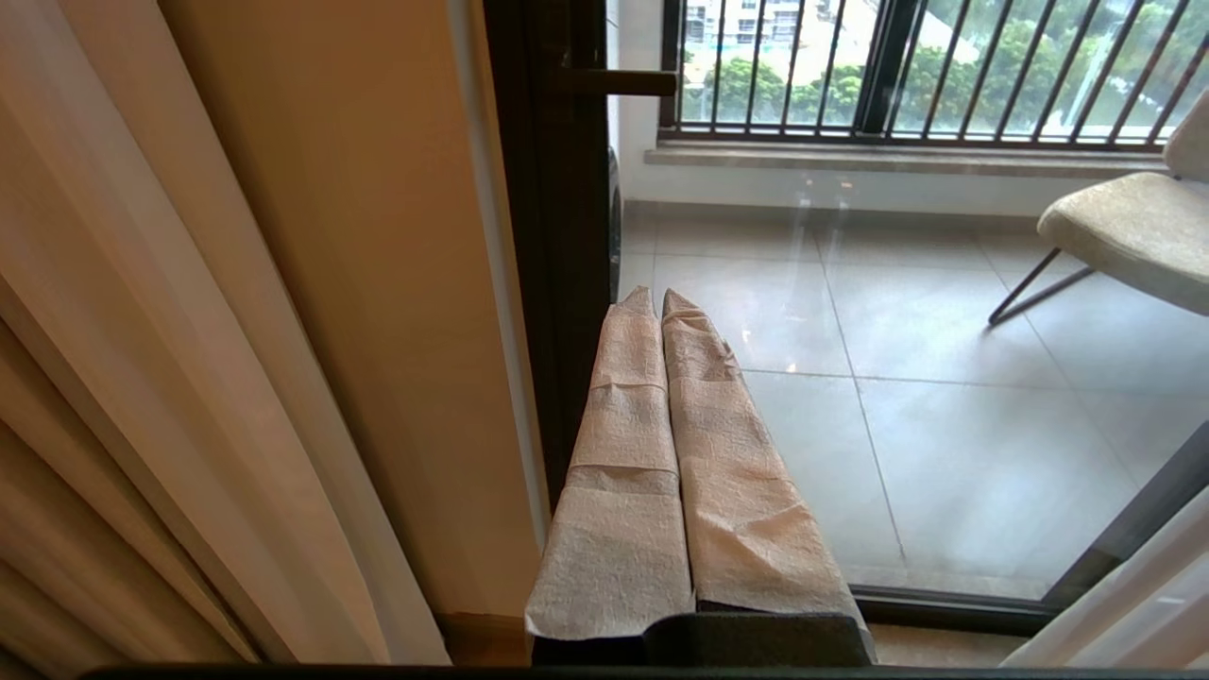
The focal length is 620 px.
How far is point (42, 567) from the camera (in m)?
0.682
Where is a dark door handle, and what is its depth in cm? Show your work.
Pixel: (577, 81)
Opposite edges: (551, 79), (676, 85)
Span in pixels = √((676 - 551)² + (85 - 79)²) = 125 px
Actual span ≈ 9.9 cm
Distance = focal length × actual span / span in pixels = 620 × 9.9 / 125 = 49.1 cm
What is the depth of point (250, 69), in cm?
47.5
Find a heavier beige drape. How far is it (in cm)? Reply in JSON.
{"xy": [199, 544], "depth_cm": 66.9}
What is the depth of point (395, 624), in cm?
85.6
